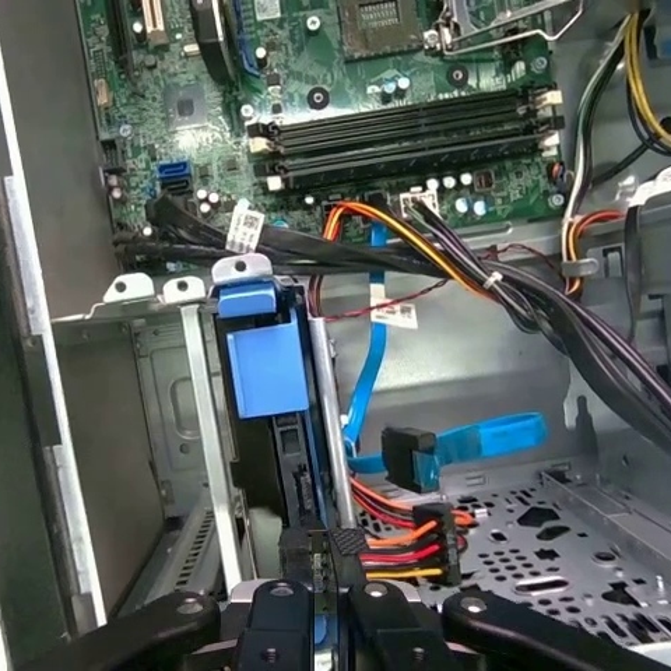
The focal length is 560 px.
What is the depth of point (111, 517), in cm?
22.8
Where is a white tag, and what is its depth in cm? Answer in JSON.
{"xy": [248, 222], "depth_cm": 23.0}
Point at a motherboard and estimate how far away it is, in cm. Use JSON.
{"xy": [284, 108], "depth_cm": 29.6}
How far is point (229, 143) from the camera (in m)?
0.298
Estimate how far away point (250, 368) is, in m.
0.164
